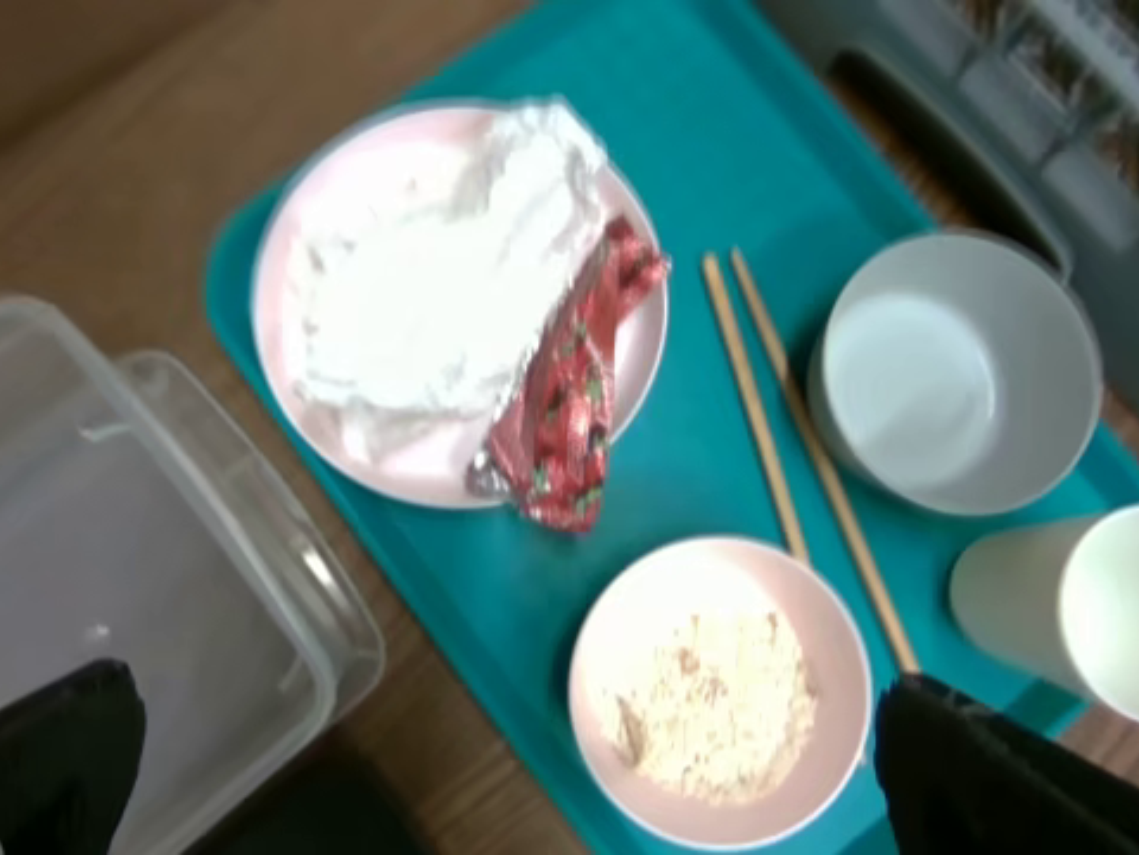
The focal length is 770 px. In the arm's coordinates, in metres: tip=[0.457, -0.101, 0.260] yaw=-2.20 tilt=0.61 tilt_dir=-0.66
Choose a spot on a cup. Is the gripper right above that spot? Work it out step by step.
Cup: pixel (1114, 597)
Where the gripper would land: (497, 593)
Offset right in the picture ≈ 0.222 m
Offset up in the picture ≈ 0.004 m
Picture right, in the arm's axes = (cos(yaw), sin(yaw)) = (cos(-2.20), sin(-2.20)) = (-0.589, -0.808)
Picture up, in the arm's axes = (-sin(yaw), cos(yaw)) = (0.808, -0.589)
Move = offset right · picture right + offset up · picture up = 0.222 · (-0.589, -0.808) + 0.004 · (0.808, -0.589) = (-0.128, -0.182) m
Goal = tip + move = (0.457, -0.101) + (-0.128, -0.182) = (0.329, -0.283) m
Distance to move = √((-0.128)² + (-0.182)²) = 0.223 m
Lined up (within 0.02 m)? 0.223 ≥ 0.02, so no
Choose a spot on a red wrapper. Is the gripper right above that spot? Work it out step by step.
Red wrapper: pixel (549, 435)
Where the gripper would land: (497, 593)
Offset right in the picture ≈ 0.020 m
Offset up in the picture ≈ 0.066 m
Picture right, in the arm's axes = (cos(yaw), sin(yaw)) = (cos(-2.20), sin(-2.20)) = (-0.589, -0.808)
Picture up, in the arm's axes = (-sin(yaw), cos(yaw)) = (0.808, -0.589)
Move = offset right · picture right + offset up · picture up = 0.020 · (-0.589, -0.808) + 0.066 · (0.808, -0.589) = (0.042, -0.055) m
Goal = tip + move = (0.457, -0.101) + (0.042, -0.055) = (0.499, -0.156) m
Distance to move = √(0.042² + (-0.055)²) = 0.069 m
Lined up (within 0.02 m)? 0.069 ≥ 0.02, so no
